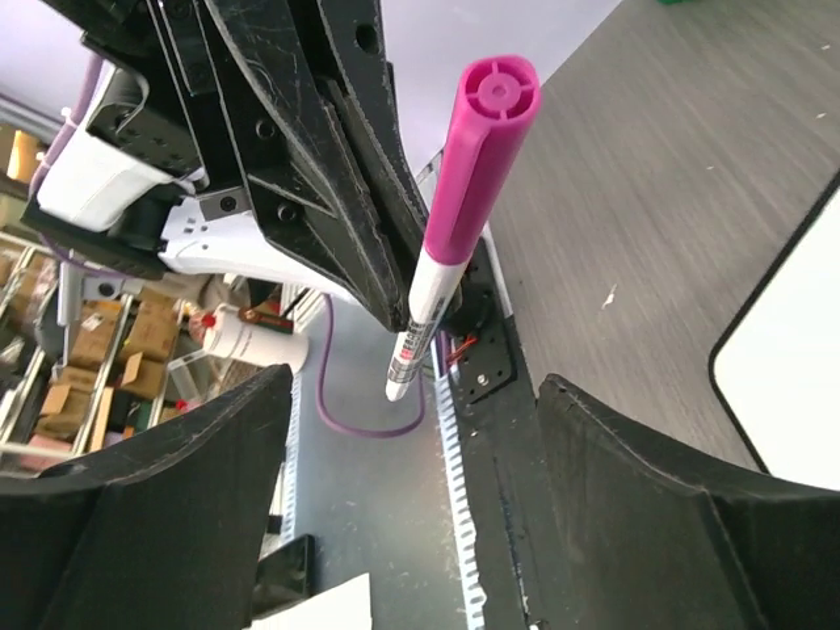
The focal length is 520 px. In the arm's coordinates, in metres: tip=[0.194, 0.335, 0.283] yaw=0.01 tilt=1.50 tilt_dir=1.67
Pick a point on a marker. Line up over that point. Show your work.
Marker: pixel (453, 223)
Spot straight below the gripper: (776, 511)
Gap right in the picture ≈ 0.054 m, after correcting for the viewing angle (in raw pixels, the point is left of the landing spot)
Gap up in the picture ≈ -0.001 m
Picture right, in the arm's axes = (cos(yaw), sin(yaw)) = (cos(0.01), sin(0.01)) = (1.000, 0.010)
Picture up, in the arm's axes = (-sin(yaw), cos(yaw)) = (-0.010, 1.000)
Move = gap right * picture right + gap up * picture up = 0.054 * (1.000, 0.010) + (-0.001) * (-0.010, 1.000) = (0.054, 0.000) m
Goal = tip + move = (0.194, 0.335) + (0.054, 0.000) = (0.248, 0.335) m
Distance to move = sqrt(0.054^2 + 0.000^2) = 0.054 m
Lined up before the move (within 0.02 m)? 0.054 >= 0.02, so no
